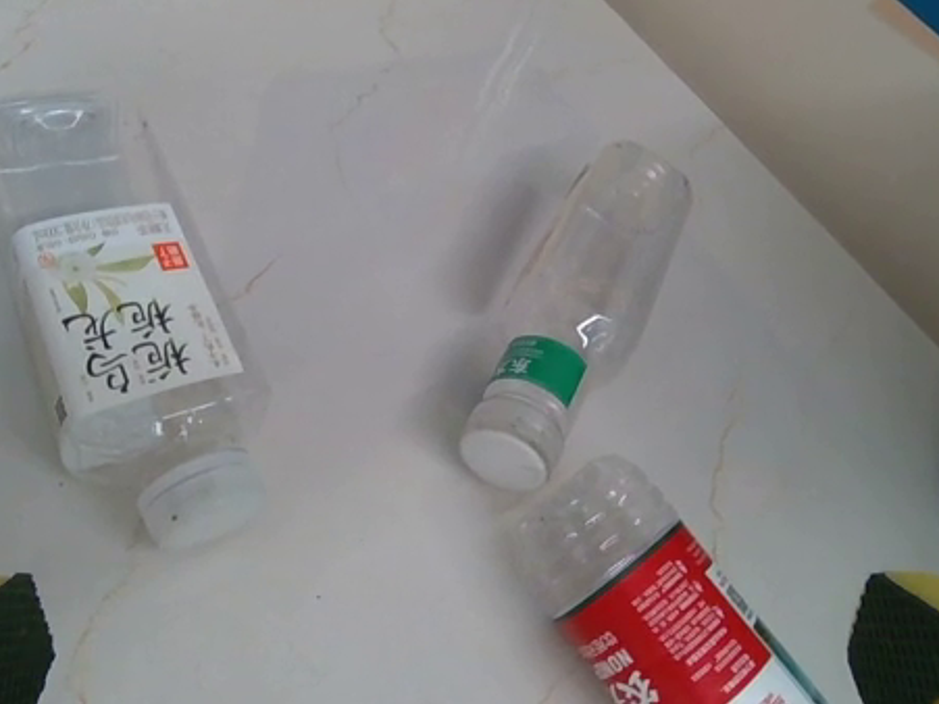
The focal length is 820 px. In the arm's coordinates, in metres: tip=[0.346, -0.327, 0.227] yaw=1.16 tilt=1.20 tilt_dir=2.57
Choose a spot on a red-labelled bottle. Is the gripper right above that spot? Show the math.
Red-labelled bottle: pixel (679, 648)
Spot straight below the gripper: below the picture
Error right in the picture ≈ 0.148 m
Error up in the picture ≈ 0.061 m
Picture right, in the arm's axes = (cos(yaw), sin(yaw)) = (cos(1.16), sin(1.16)) = (0.399, 0.917)
Picture up, in the arm's axes = (-sin(yaw), cos(yaw)) = (-0.917, 0.399)
Move = error right × picture right + error up × picture up = 0.148 × (0.399, 0.917) + 0.061 × (-0.917, 0.399) = (0.003, 0.160) m
Goal = tip + move = (0.346, -0.327) + (0.003, 0.160) = (0.349, -0.167) m
Length of the move = √(0.003² + 0.160²) = 0.160 m
Lined up (within 0.02 m)? 0.160 ≥ 0.02, so no
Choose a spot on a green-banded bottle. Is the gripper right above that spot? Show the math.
Green-banded bottle: pixel (584, 307)
Spot straight below the gripper: below the picture
Error right in the picture ≈ 0.126 m
Error up in the picture ≈ 0.206 m
Picture right, in the arm's axes = (cos(yaw), sin(yaw)) = (cos(1.16), sin(1.16)) = (0.399, 0.917)
Picture up, in the arm's axes = (-sin(yaw), cos(yaw)) = (-0.917, 0.399)
Move = error right × picture right + error up × picture up = 0.126 × (0.399, 0.917) + 0.206 × (-0.917, 0.399) = (-0.139, 0.198) m
Goal = tip + move = (0.346, -0.327) + (-0.139, 0.198) = (0.207, -0.129) m
Length of the move = √((-0.139)² + 0.198²) = 0.242 m
Lined up (within 0.02 m)? 0.242 ≥ 0.02, so no
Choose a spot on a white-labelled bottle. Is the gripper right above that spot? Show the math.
White-labelled bottle: pixel (130, 321)
Spot straight below the gripper: below the picture
Error right in the picture ≈ -0.055 m
Error up in the picture ≈ 0.149 m
Picture right, in the arm's axes = (cos(yaw), sin(yaw)) = (cos(1.16), sin(1.16)) = (0.399, 0.917)
Picture up, in the arm's axes = (-sin(yaw), cos(yaw)) = (-0.917, 0.399)
Move = error right × picture right + error up × picture up = -0.055 × (0.399, 0.917) + 0.149 × (-0.917, 0.399) = (-0.159, 0.009) m
Goal = tip + move = (0.346, -0.327) + (-0.159, 0.009) = (0.187, -0.318) m
Length of the move = √((-0.159)² + 0.009²) = 0.159 m
Lined up (within 0.02 m)? 0.159 ≥ 0.02, so no
